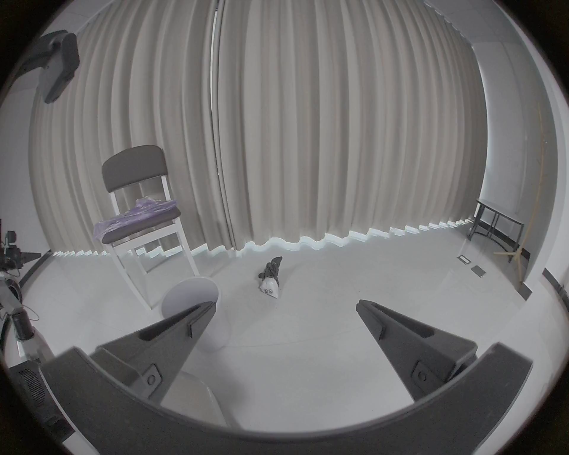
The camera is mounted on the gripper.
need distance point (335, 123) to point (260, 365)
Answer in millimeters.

They're about 1223 millimeters apart.

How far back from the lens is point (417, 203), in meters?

The camera is 0.993 meters from point (417, 203).

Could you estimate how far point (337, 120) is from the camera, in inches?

It's about 29.7 inches away.

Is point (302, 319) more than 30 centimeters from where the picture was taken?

Yes

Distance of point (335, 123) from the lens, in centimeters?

That's 76.5 centimeters.

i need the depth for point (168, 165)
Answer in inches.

Close to 30.7 inches.

